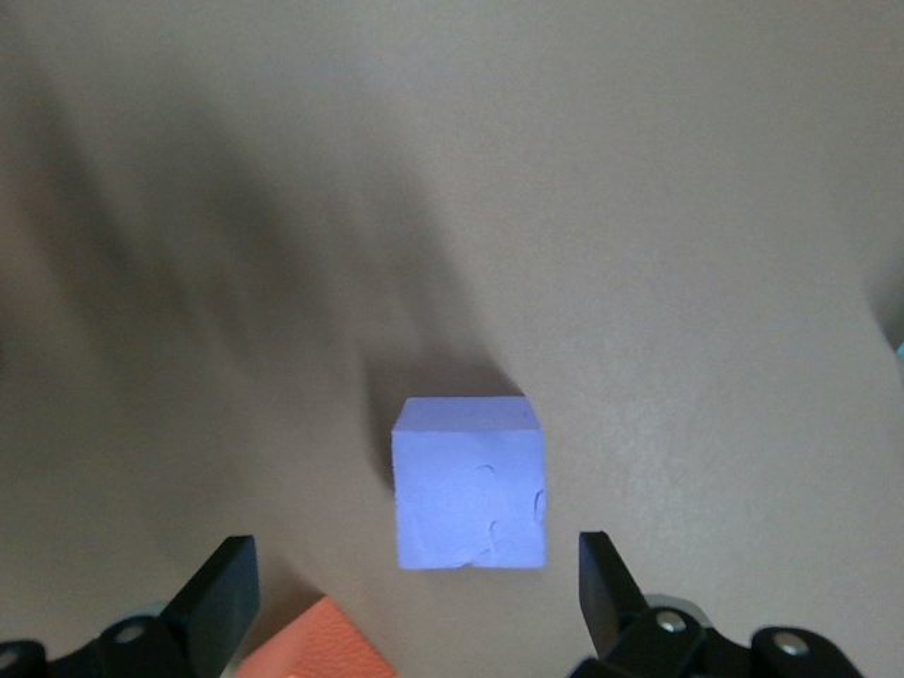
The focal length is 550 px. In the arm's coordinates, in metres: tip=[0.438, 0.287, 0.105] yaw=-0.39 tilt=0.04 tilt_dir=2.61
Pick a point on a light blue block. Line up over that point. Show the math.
Light blue block: at (466, 452)
Where the gripper would land: (431, 482)
Offset right in the picture ≈ 0.014 m
Offset up in the picture ≈ 0.011 m
Picture right, in the arm's axes = (cos(yaw), sin(yaw)) = (cos(-0.39), sin(-0.39)) = (0.925, -0.380)
Picture up, in the arm's axes = (-sin(yaw), cos(yaw)) = (0.380, 0.925)
Move = offset right × picture right + offset up × picture up = 0.014 × (0.925, -0.380) + 0.011 × (0.380, 0.925) = (0.017, 0.005) m
New position = tip + move = (0.438, 0.287) + (0.017, 0.005) = (0.455, 0.292) m
Length of the move = √(0.017² + 0.005²) = 0.018 m
Lined up before moving (within 0.02 m)? 0.018 < 0.02, so yes
